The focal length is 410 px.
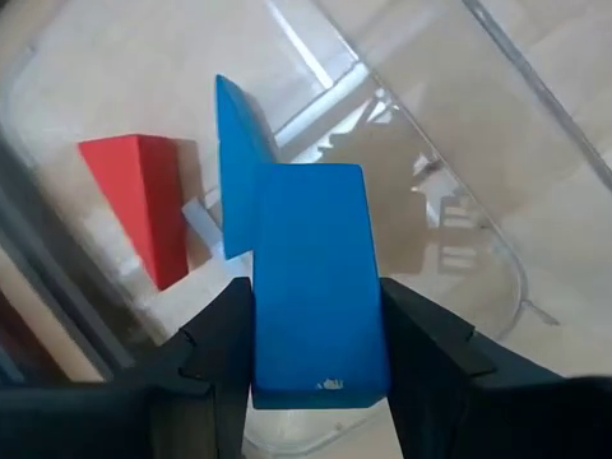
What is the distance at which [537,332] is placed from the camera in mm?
174

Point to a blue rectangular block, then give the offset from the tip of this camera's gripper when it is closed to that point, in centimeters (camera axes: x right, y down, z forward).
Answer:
(314,273), offset (0.1, -1.0, -1.6)

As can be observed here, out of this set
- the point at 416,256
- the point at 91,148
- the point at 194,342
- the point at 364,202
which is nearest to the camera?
the point at 194,342

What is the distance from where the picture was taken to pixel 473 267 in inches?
6.75

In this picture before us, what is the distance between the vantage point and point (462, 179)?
16.8 centimetres

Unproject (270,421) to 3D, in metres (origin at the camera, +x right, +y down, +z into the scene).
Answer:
(-0.017, 0.090, 0.192)

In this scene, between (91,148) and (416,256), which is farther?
(416,256)

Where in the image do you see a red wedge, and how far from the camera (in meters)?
(148, 205), 0.152 meters

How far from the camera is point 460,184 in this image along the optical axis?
168mm

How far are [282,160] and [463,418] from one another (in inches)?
5.12

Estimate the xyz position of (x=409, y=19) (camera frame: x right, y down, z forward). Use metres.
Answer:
(0.039, -0.080, 0.161)

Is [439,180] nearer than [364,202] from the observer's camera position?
No

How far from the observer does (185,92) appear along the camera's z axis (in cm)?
17.4

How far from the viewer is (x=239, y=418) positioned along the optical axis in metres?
0.084

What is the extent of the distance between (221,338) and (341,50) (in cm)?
13.2

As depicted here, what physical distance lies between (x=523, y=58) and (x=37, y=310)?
0.242m

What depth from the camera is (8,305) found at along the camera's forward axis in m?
0.196

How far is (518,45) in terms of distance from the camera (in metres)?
0.159

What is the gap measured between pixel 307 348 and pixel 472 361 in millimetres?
32
